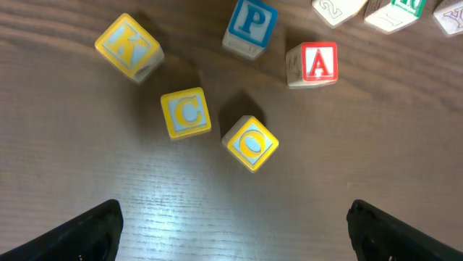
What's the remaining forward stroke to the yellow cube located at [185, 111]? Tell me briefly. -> Still 8.0 centimeters.
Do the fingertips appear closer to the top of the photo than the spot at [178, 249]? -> Yes.
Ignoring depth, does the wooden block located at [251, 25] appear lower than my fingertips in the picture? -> No.
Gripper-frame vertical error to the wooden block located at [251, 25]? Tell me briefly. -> Just 6.6 centimeters up.
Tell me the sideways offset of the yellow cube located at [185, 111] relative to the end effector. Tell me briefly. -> Looks like 3.2 centimeters left.
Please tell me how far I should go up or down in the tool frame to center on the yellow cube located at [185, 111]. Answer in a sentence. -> I'd say 1.3 centimeters up.
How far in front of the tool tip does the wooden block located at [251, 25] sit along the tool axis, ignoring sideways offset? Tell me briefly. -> 11.1 centimeters along the approach axis.
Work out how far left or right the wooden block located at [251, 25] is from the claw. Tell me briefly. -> Maybe 1.3 centimeters right.
